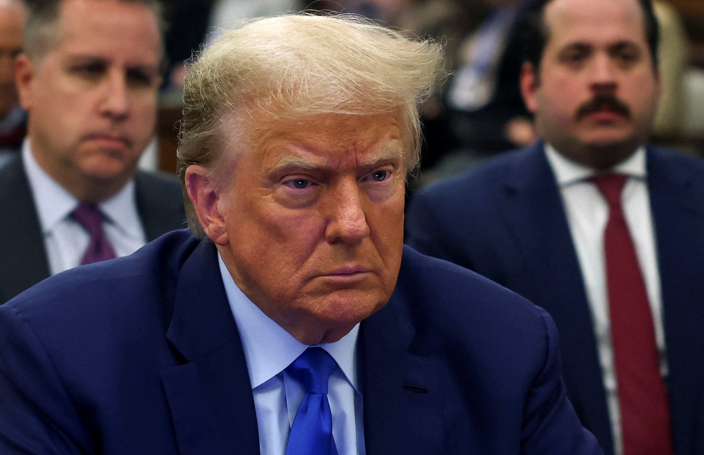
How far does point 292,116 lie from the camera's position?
3.05m

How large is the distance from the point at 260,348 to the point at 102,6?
2.29 m

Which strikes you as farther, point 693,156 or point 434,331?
point 693,156

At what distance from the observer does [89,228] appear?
5.41 metres

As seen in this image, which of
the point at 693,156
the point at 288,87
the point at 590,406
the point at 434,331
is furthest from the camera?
the point at 693,156

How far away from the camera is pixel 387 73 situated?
317 centimetres

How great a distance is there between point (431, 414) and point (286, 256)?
1.51 feet

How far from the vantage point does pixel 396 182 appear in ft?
10.8

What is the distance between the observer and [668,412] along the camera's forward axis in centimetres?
498

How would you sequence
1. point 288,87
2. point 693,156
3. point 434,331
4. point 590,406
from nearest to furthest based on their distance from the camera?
point 288,87, point 434,331, point 590,406, point 693,156

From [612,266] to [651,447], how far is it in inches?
22.3

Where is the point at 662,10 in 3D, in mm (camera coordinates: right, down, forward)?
(1611, -1127, 9850)

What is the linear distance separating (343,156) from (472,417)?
0.66 meters

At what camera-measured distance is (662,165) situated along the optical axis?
557cm

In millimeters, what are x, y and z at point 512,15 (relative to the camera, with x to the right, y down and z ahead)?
(1023, -1356, 12147)

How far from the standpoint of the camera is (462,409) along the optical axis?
3.48 meters

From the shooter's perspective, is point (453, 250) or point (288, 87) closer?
point (288, 87)

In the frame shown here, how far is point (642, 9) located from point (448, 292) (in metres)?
2.16

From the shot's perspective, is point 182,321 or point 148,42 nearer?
point 182,321

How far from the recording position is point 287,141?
308 cm

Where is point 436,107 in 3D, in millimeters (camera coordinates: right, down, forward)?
(467, -664, 10468)

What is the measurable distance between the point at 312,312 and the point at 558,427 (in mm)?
611

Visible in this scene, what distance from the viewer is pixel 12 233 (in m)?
5.14
